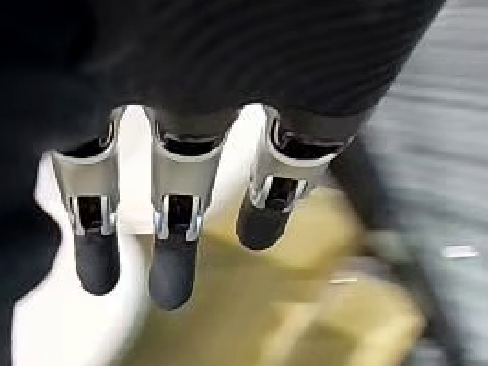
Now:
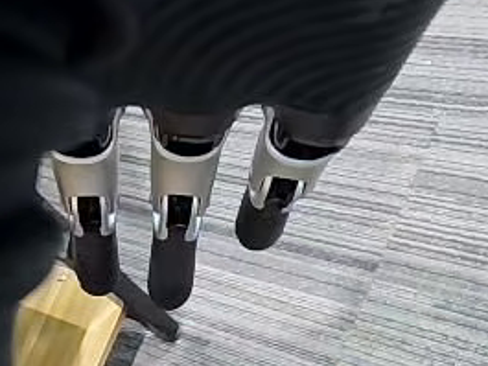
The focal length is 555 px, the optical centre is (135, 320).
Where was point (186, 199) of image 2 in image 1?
on the gripper
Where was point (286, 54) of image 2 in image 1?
on the gripper
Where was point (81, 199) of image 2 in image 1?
on the gripper
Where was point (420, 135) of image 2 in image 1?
out of view
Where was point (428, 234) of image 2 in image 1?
out of view
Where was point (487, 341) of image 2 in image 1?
out of view
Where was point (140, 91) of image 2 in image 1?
on the gripper
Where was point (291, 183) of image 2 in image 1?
on the gripper
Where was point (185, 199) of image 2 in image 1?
on the gripper
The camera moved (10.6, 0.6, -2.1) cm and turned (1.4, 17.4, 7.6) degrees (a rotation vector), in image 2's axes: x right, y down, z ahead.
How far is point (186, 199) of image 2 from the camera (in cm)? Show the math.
Match in image 1: it moves with the camera, so can't triangulate
Depth: about 14.1 cm
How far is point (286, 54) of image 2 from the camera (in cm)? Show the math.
Match in image 1: it moves with the camera, so can't triangulate
Depth: about 6.3 cm
